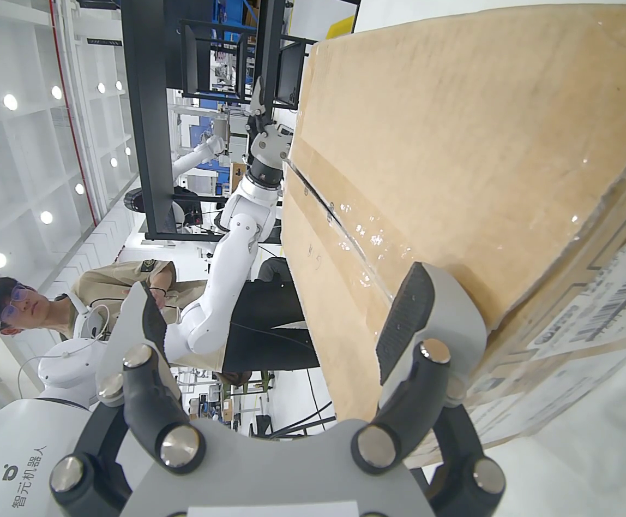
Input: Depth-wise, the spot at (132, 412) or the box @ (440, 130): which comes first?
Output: The nearer to the camera, of the spot at (132, 412) and the box @ (440, 130), is the spot at (132, 412).
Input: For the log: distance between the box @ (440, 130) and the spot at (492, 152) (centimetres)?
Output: The distance separating the box @ (440, 130) and the spot at (492, 152) is roughly 2.6 centimetres.
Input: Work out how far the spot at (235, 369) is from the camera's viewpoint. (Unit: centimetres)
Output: Along the camera's viewing axis, the spot at (235, 369) is 90.7 centimetres out.
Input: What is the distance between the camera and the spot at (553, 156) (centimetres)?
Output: The camera sees the spot at (553, 156) at a depth of 6.7 centimetres.
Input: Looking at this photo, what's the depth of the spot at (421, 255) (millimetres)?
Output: The camera is separated from the spot at (421, 255) by 114 millimetres.
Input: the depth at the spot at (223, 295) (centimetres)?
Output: Along the camera's viewing axis, the spot at (223, 295) is 54.0 centimetres out.
